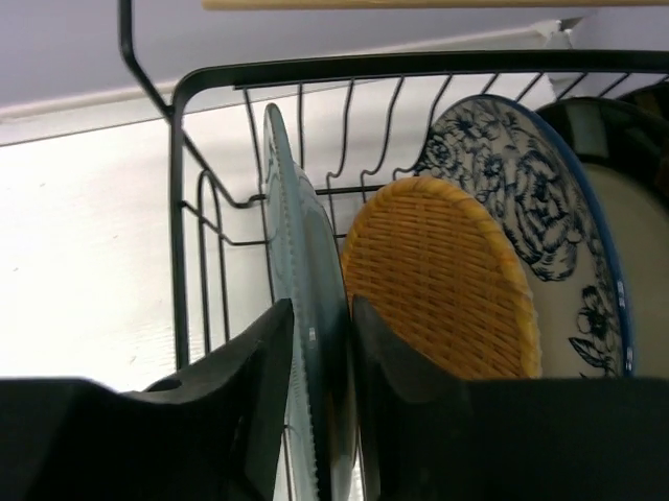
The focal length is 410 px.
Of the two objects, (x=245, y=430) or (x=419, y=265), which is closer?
(x=245, y=430)

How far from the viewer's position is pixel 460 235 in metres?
0.21

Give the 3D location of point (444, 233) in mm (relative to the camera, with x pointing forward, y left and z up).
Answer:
(226, -59, 11)

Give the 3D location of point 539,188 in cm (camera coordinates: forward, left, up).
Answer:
(17.7, -8.8, 2.8)

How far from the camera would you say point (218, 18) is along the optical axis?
0.30m

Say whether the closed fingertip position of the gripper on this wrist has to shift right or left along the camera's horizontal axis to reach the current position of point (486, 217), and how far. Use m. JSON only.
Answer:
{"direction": "right", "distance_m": 0.076}

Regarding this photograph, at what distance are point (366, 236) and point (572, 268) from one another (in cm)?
14.2

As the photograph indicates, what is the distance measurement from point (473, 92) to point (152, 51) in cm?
27.7

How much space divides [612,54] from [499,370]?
176 millimetres

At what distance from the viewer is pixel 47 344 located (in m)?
0.30

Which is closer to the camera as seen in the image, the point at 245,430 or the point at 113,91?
the point at 245,430

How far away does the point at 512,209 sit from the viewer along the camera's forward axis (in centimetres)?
20.1

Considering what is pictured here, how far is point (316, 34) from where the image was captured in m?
0.34

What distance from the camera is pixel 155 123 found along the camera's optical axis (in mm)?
337

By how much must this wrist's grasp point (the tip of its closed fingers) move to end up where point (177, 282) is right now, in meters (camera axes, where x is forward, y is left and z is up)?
(0.026, 0.063, 0.007)

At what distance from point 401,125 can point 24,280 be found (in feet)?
1.06

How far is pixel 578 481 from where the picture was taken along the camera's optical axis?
0.03m

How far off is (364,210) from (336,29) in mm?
171

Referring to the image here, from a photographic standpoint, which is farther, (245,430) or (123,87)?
(123,87)

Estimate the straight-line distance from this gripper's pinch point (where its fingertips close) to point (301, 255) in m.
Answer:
0.03

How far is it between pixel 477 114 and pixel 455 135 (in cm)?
3.0

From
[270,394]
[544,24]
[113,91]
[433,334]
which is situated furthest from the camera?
[544,24]

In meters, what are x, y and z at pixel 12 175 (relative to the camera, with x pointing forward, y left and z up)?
(0.315, 0.250, 0.060)

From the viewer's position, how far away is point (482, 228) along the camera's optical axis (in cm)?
19.7

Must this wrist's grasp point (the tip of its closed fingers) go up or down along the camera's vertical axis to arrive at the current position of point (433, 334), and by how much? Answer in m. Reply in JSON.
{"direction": "down", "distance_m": 0.029}

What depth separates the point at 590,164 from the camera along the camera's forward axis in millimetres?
205

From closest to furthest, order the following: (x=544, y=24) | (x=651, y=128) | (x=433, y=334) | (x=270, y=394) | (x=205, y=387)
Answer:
(x=205, y=387) → (x=270, y=394) → (x=651, y=128) → (x=433, y=334) → (x=544, y=24)
